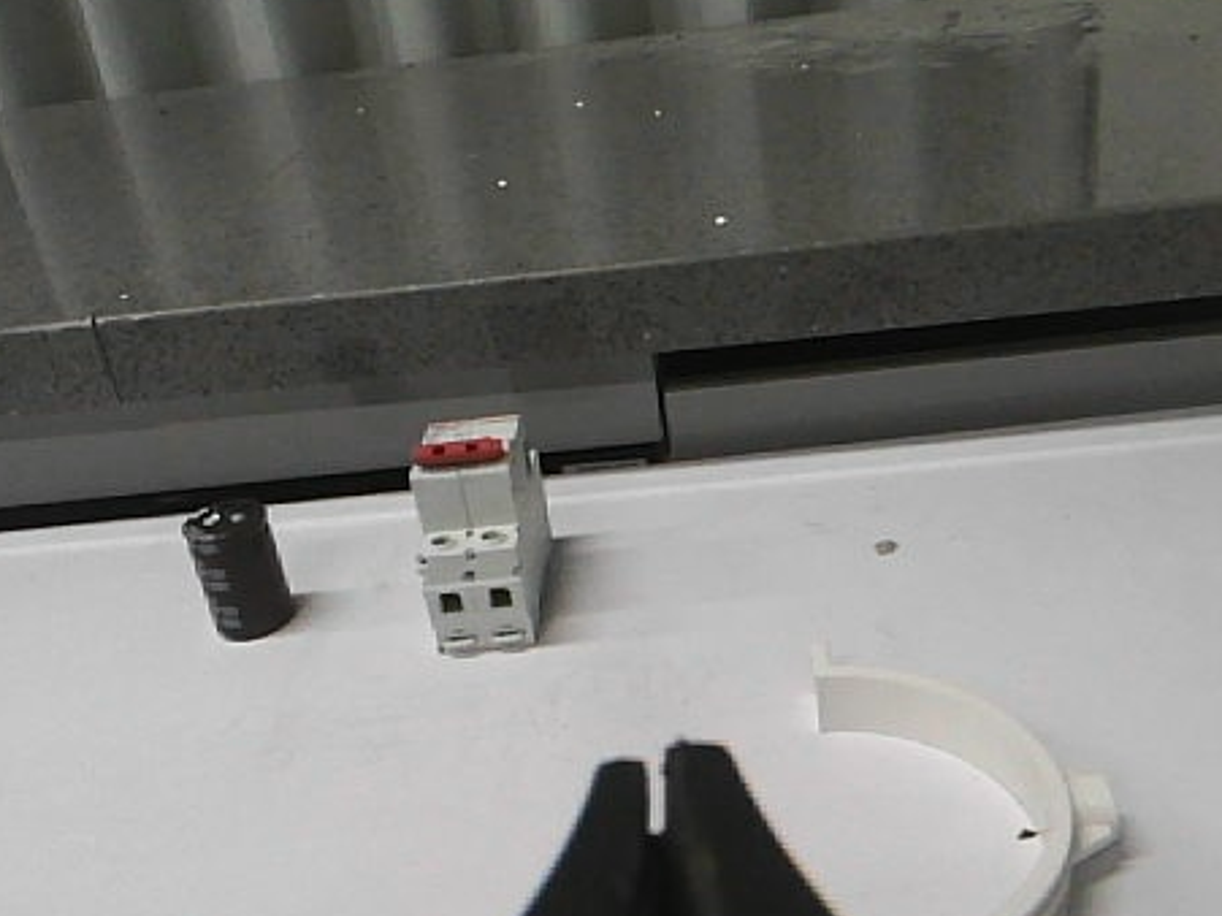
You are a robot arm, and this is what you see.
**Estimate the actual length of the small black cylinder @ [228, 537].**
5.3 centimetres

**7 centimetres wide hole, the small black cylinder @ [228, 537] pass or not
Reply YES or NO.**
YES

**Depth estimate for the small black cylinder @ [228, 537], please.**
48.9 centimetres

